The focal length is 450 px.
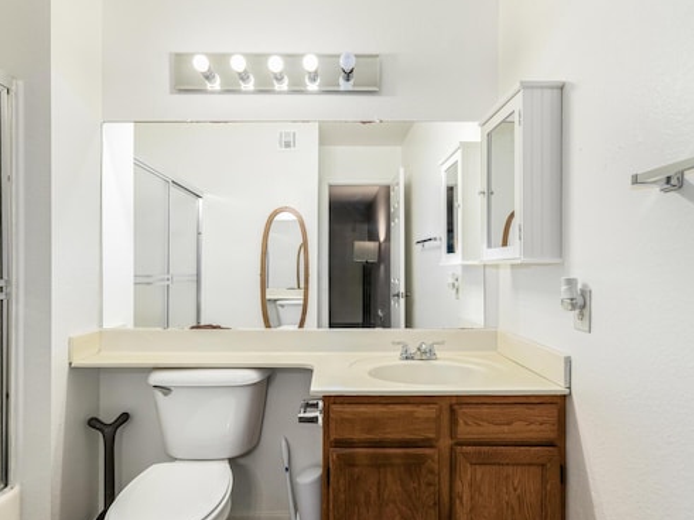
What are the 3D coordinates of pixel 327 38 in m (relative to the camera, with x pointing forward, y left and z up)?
(2.07, 0.09, 1.02)

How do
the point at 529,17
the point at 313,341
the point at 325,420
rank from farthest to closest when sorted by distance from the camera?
the point at 313,341, the point at 529,17, the point at 325,420

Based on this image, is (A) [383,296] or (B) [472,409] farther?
(A) [383,296]

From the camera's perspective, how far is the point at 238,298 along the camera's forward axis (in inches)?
83.5

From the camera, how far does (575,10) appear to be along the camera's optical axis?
4.63ft

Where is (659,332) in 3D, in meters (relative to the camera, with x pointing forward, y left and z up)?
(1.06, -0.72, -0.17)

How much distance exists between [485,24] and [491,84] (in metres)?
0.27

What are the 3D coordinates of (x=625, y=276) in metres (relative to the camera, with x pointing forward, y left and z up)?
(1.19, -0.72, -0.04)

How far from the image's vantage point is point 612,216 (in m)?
1.24

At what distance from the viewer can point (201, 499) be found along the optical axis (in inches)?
59.7

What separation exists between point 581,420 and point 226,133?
1.81 m

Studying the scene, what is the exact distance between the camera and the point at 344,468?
144cm

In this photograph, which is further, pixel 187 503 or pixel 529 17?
pixel 529 17

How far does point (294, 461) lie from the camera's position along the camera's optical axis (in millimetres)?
2055

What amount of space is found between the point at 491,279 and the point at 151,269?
159 cm

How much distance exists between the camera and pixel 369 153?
7.08 ft

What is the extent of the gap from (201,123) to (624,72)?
5.45 feet

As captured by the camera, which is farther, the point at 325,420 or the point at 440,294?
the point at 440,294

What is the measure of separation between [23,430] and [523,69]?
94.1 inches

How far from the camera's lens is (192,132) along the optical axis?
208cm

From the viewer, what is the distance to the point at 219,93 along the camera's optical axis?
2.07 meters

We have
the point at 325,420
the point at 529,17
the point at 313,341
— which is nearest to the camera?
the point at 325,420

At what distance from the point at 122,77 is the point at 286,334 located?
1.40m
